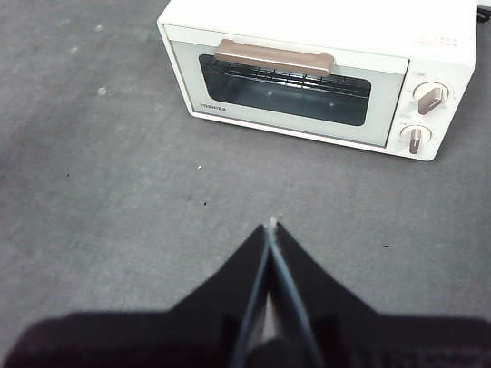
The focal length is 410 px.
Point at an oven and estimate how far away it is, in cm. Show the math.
Pixel: (329, 55)
Edges: (160, 29), (474, 61)
Apparent span = sqrt((474 - 160)^2 + (61 - 29)^2) = 316 px
Physical span ≈ 35.2 cm
Distance from the camera = focal length * physical span / apparent span = 410 * 35.2 / 316 = 45.7 cm
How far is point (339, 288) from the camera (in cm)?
9.0
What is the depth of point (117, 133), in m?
0.642
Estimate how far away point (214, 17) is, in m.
0.478
